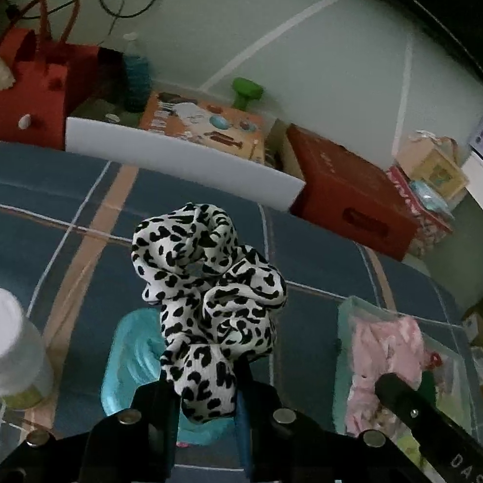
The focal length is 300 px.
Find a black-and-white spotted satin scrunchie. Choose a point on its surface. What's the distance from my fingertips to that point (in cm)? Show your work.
Where the fingertips would meet: pixel (200, 362), depth ≈ 13.1 cm
Black-and-white spotted satin scrunchie: pixel (215, 288), depth ≈ 11.8 cm
Ahead = object depth − fingertip depth = 11.8 − 13.1 = -1.3 cm
Right of the fingertips ≈ 0.6 cm
Down from the fingertips ≈ -3.3 cm
Straight-line distance = √(ahead² + right² + down²) = √((-1.3)² + 0.6² + (-3.3)²) = 3.6 cm
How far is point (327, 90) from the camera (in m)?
0.577
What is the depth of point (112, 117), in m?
0.440
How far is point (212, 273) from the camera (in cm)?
12.6
